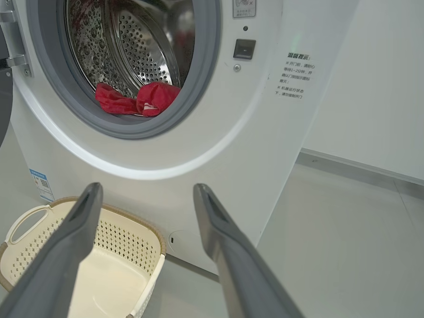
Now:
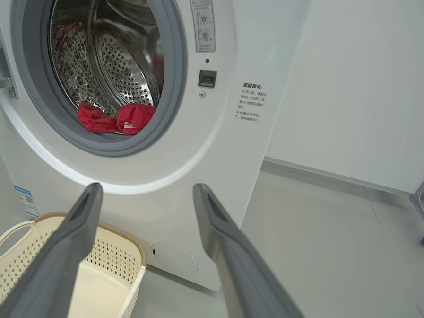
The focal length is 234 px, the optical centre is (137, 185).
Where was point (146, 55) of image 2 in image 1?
[166, 33]
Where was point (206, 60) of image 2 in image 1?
[244, 27]
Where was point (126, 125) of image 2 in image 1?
[146, 106]
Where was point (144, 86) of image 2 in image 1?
[163, 67]
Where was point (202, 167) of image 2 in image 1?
[231, 151]
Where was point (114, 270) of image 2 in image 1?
[130, 257]
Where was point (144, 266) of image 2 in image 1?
[163, 255]
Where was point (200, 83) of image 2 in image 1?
[235, 55]
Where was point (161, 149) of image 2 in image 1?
[186, 131]
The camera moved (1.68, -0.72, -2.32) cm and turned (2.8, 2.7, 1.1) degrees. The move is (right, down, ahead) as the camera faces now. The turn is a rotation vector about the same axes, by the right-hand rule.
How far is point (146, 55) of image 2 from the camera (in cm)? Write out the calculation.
Same point in image 1: (166, 33)
Lens distortion: small
Without the rotation = (166, 33) rotated by (-2.8, -2.7, -1.1) degrees = (151, 49)
Parallax in y = 49 - 55 = -6 px, too small to triangulate
Estimated depth ≈ 67.0 cm
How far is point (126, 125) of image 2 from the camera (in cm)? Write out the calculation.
Same point in image 1: (146, 106)
Lens distortion: small
Without the rotation = (146, 106) rotated by (-2.8, -2.7, -1.1) degrees = (134, 119)
Parallax in x = 134 - 126 = 8 px, too small to triangulate
Estimated depth ≈ 48.0 cm
